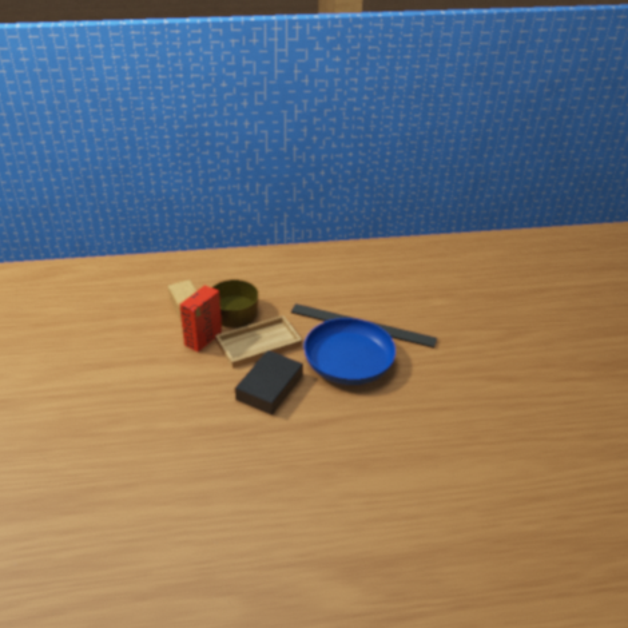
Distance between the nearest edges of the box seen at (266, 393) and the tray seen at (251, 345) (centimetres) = 0.8 cm
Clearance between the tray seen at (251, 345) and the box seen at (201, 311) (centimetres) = 0.5 cm
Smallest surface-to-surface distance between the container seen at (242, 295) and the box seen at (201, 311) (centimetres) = 0.7 cm
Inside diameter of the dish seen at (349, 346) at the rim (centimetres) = 10.1 cm
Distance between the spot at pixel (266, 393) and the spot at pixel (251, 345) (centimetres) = 9.9 cm
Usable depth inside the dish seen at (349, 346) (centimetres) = 1.6 cm
